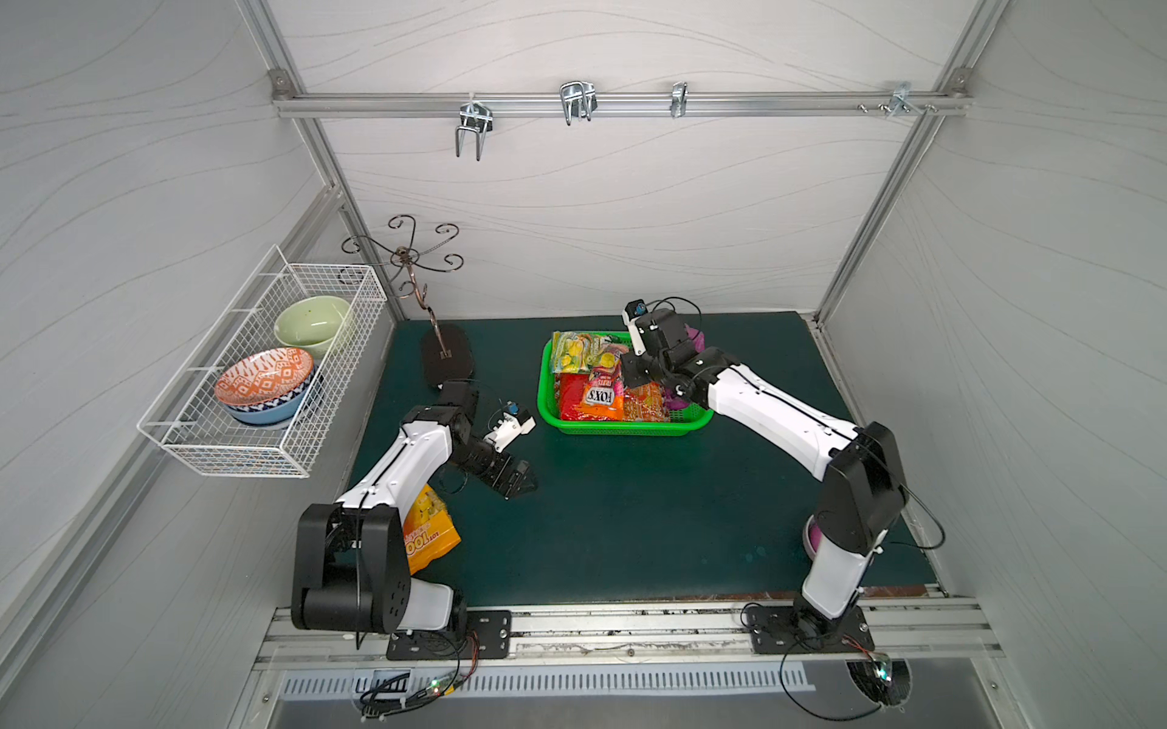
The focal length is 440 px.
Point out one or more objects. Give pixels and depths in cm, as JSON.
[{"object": "orange patterned bowl", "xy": [261, 377], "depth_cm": 64.8}, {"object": "blue bowl", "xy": [281, 408], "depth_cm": 58.2}, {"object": "copper wire stand", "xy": [403, 257], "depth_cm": 90.4}]
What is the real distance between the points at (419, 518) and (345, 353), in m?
0.338
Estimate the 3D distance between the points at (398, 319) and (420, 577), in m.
0.716
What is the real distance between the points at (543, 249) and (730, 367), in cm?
64.0
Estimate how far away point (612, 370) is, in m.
0.878
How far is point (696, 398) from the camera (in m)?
0.632
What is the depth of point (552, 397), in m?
1.002
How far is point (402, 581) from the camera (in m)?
0.461
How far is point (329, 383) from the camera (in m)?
0.654
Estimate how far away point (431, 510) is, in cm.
84.2
